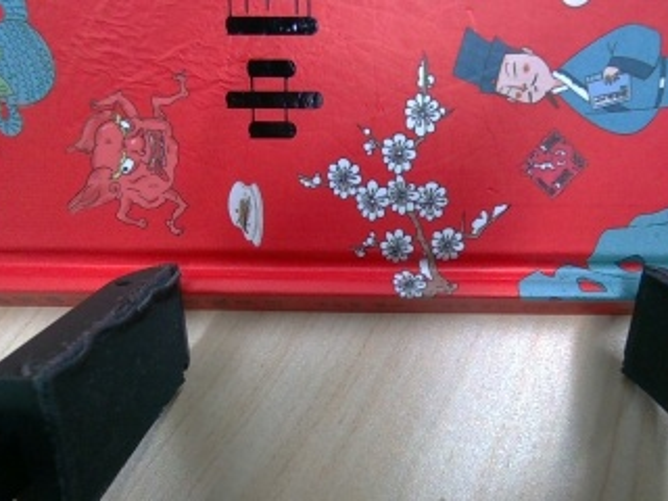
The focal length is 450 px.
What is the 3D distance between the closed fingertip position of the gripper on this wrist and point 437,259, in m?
0.022

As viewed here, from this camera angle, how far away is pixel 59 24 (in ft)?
0.307

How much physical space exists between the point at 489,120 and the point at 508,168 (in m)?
0.010

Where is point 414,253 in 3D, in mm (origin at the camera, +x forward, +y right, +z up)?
(92, 17, -1)

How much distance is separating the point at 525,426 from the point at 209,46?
9.9 centimetres

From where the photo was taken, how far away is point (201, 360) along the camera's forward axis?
0.329 feet

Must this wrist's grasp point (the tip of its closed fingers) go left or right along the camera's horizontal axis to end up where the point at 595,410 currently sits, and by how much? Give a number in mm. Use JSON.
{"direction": "right", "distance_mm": 37}

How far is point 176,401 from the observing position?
3.78 inches

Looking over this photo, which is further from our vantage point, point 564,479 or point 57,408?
point 564,479

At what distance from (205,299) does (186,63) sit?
4.7 cm

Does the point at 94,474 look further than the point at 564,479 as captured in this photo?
No

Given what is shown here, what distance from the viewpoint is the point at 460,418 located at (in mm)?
91

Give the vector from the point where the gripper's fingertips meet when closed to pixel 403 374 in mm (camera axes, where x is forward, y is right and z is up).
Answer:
(-17, -3, -19)

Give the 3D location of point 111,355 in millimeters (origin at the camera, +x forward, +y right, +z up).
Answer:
(66, -31, -15)

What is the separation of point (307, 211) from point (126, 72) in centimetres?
4.6

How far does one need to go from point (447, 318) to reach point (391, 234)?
0.067 feet

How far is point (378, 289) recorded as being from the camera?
90 millimetres

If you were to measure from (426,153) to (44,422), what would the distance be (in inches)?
2.92

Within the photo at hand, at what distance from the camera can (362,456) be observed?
0.089 meters

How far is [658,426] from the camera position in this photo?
0.086 metres

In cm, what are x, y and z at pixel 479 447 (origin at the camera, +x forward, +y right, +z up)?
(8.8, 2.9, -3.9)

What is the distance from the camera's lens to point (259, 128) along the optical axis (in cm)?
9.2

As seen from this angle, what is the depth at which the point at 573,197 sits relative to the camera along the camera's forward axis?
0.289 feet

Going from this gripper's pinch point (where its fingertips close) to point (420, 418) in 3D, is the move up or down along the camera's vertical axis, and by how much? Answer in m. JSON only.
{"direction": "down", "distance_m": 0.027}

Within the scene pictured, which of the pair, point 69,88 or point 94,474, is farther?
point 69,88
